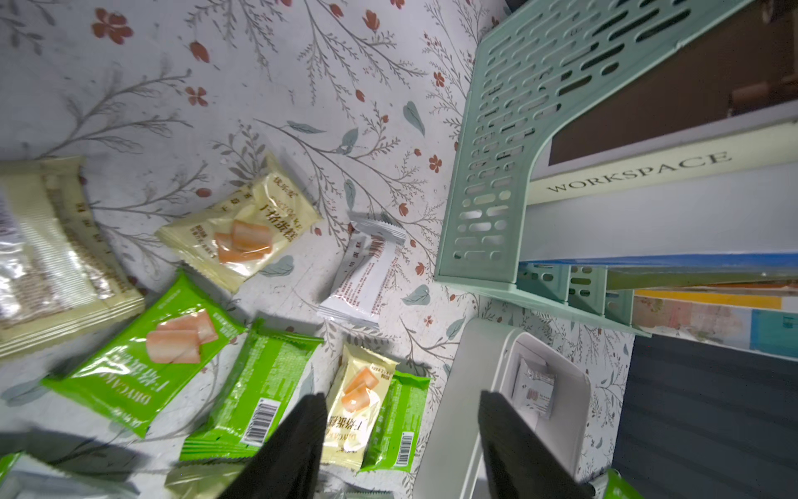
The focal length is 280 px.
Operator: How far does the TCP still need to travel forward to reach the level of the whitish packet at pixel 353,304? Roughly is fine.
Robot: 112 mm
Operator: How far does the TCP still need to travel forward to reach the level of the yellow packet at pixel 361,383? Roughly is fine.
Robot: 88 mm
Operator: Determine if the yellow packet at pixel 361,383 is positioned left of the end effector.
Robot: yep
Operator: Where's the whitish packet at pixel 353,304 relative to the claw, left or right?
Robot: left
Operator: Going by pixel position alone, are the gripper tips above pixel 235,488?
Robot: yep
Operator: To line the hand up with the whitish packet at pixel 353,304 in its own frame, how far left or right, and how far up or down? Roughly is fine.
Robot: left: 34 mm, down: 44 mm
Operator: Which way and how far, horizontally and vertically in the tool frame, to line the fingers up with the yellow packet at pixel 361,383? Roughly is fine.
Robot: left: 28 mm, down: 97 mm
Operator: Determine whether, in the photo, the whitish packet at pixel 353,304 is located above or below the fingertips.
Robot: above
